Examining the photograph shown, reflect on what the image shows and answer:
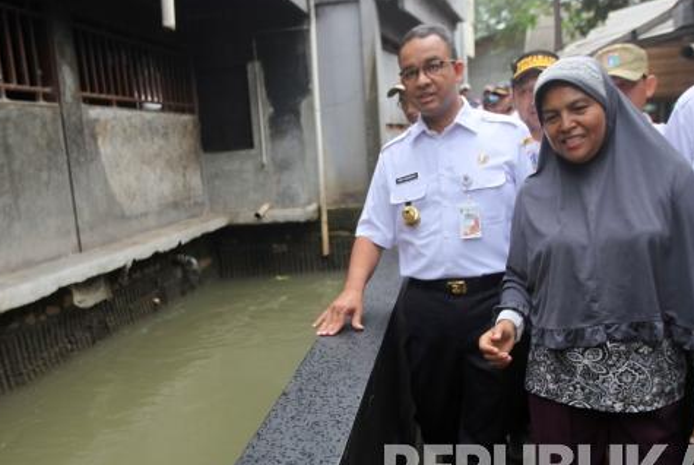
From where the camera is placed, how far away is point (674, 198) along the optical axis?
5.58ft

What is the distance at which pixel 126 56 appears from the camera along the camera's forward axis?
7989mm

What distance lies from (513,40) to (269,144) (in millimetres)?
19824

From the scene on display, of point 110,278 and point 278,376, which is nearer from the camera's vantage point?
point 278,376

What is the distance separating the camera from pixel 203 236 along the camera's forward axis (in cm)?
913

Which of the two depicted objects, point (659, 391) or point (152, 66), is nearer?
point (659, 391)

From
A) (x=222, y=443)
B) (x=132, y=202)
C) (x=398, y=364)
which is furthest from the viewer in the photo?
(x=132, y=202)

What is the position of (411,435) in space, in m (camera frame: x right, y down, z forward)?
(0.29, 0.93, 2.92)

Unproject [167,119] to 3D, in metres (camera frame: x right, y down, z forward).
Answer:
(-2.47, -1.54, 8.79)

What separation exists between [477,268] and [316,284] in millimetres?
6557

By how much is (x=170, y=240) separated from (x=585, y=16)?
10.3 metres

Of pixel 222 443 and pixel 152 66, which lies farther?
pixel 152 66

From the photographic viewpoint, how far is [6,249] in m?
5.41

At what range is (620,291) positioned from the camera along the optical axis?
1677 millimetres

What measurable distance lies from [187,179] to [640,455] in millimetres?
8239

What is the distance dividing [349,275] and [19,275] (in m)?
3.91

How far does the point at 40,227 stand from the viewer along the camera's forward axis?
5860 millimetres

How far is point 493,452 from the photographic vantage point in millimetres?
2224

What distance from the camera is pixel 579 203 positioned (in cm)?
178

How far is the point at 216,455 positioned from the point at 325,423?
2.64m

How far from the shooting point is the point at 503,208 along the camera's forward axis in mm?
2370

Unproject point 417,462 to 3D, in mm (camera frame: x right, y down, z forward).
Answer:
(311, 1033, 2861)

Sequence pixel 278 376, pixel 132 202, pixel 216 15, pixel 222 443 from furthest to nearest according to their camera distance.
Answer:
pixel 216 15
pixel 132 202
pixel 278 376
pixel 222 443
